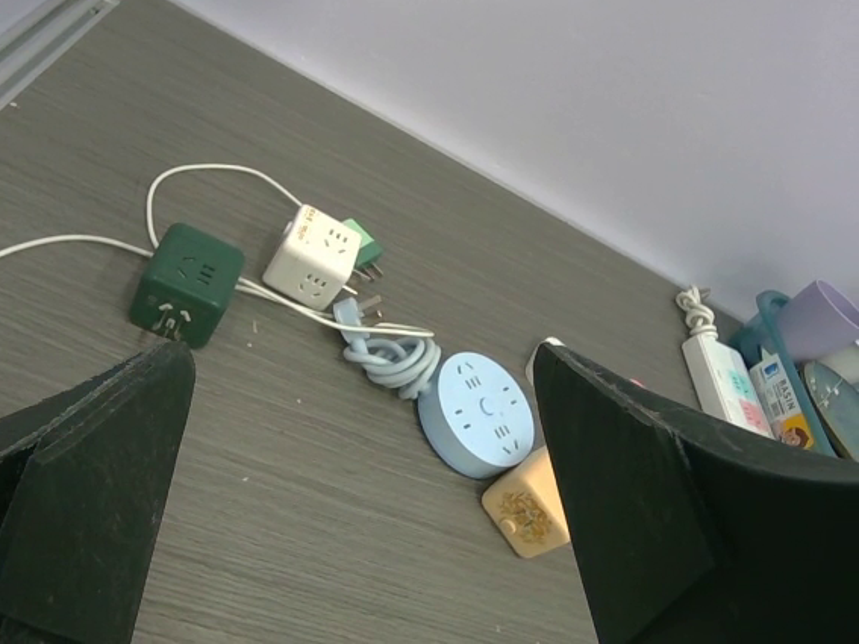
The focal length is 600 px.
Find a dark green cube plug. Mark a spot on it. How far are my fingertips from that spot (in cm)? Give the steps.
Where the fingertips would meet: at (362, 356), depth ≈ 14.9 cm
Dark green cube plug: at (187, 284), depth ≈ 37.9 cm
Forward = object depth - fingertip depth = 37.9 - 14.9 = 23.0 cm
Right of the fingertips ≈ -11.7 cm
Down from the fingertips ≈ -1.8 cm
Distance = sqrt(forward^2 + right^2 + down^2) = sqrt(23.0^2 + (-11.7)^2 + (-1.8)^2) = 25.9 cm
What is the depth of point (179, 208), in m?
0.49
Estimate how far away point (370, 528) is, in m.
0.40
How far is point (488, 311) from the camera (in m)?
0.61
